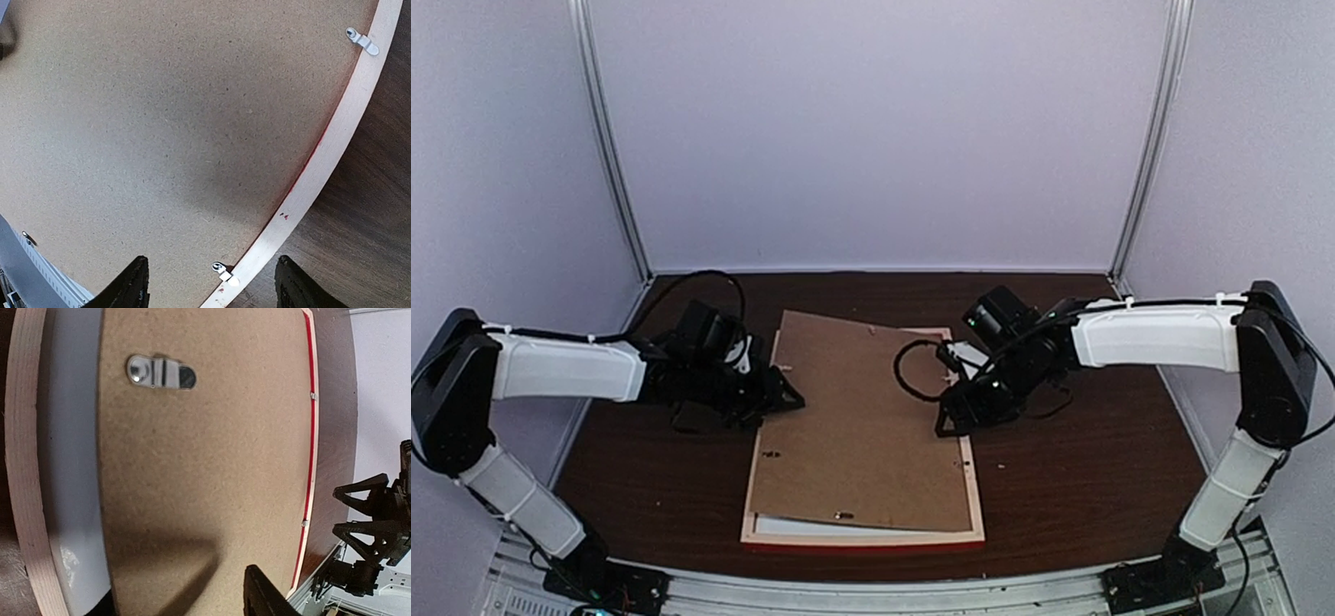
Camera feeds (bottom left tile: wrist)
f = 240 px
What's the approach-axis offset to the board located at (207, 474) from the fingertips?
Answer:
0.8 in
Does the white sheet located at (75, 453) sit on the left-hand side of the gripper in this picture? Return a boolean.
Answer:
true
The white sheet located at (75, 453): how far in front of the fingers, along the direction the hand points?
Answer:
1.8 in
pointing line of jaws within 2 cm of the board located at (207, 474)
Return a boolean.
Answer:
false
